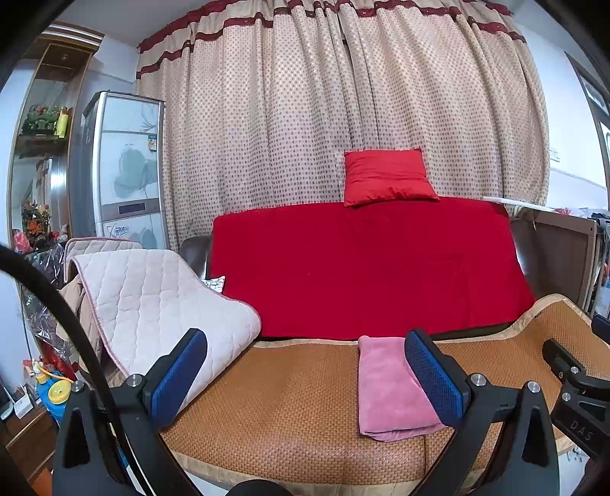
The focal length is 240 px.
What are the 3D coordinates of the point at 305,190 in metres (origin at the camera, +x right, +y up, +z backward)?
(0.003, 0.363, -1.162)

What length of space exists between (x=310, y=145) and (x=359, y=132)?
0.28 meters

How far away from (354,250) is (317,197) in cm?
41.6

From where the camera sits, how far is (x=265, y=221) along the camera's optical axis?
1.03 m

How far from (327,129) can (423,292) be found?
2.909 feet

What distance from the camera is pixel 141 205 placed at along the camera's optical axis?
1095 mm

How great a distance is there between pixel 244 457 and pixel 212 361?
0.970ft

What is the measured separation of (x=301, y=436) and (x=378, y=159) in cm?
115.0

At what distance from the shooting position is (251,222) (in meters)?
1.05

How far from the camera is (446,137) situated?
94.1 centimetres

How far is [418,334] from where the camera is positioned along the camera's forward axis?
0.10 meters

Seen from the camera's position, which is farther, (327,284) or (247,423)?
(327,284)

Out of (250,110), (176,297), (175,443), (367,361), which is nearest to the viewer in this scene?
(175,443)

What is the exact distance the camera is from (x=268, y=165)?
114.6cm

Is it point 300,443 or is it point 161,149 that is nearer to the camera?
point 300,443

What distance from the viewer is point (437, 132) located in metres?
0.96

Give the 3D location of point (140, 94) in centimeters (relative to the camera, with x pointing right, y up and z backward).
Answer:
(-124.8, 128.1, -110.1)

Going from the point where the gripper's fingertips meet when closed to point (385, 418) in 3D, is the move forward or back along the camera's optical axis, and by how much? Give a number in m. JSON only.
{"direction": "forward", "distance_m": 0.211}

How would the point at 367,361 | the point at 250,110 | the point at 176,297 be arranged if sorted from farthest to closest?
the point at 250,110
the point at 176,297
the point at 367,361

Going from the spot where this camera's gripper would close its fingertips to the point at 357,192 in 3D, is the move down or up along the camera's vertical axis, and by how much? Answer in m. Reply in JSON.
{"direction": "up", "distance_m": 0.330}

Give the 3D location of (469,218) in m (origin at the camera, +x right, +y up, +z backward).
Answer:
(0.689, 0.183, -0.792)

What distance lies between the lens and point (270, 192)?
1190 millimetres

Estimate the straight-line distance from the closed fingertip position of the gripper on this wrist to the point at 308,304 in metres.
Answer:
0.73

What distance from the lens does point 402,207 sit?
87.6 cm

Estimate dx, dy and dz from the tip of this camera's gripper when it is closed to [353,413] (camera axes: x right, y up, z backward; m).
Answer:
(0.111, -0.303, -0.309)

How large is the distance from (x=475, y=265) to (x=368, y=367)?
61.4 cm

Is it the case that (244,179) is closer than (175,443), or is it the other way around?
(175,443)
